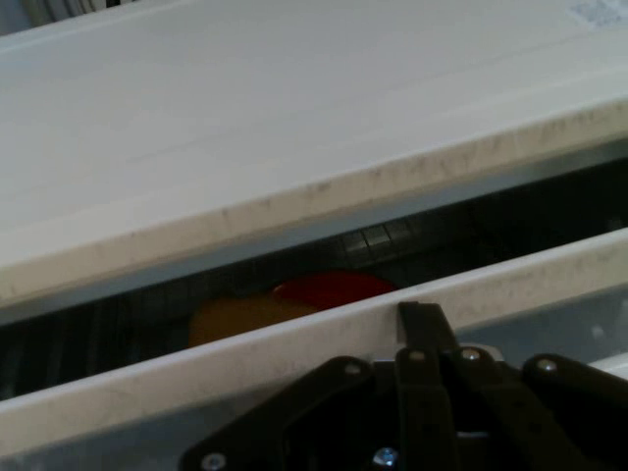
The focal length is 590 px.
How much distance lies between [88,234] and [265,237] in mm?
68

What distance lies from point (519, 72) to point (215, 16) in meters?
0.236

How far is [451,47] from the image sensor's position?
298 mm

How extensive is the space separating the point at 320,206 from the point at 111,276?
88 millimetres

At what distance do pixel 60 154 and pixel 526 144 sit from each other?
0.707 ft

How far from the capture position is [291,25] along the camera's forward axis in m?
0.374

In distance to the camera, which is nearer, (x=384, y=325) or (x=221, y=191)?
(x=384, y=325)

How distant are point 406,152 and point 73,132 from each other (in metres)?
0.180

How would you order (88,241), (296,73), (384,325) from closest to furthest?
(384,325), (88,241), (296,73)

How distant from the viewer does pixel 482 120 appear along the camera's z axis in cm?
24.1

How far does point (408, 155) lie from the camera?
0.232 meters

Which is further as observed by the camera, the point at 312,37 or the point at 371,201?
the point at 312,37

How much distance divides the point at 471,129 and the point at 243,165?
9.4 centimetres

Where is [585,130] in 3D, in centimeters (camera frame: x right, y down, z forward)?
(10.7, -4.2, 23.8)

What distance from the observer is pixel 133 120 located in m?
0.308

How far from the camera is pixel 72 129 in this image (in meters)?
0.314

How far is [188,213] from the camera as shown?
231 millimetres

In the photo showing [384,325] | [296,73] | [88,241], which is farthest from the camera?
[296,73]

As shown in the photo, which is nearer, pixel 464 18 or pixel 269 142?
pixel 269 142

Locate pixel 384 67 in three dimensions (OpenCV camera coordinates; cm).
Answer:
(3.5, -8.4, 29.7)

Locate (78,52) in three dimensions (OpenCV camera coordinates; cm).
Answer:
(-16.4, -12.7, 41.5)

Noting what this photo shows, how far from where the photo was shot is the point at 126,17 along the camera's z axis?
462mm

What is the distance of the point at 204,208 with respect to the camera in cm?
23.2
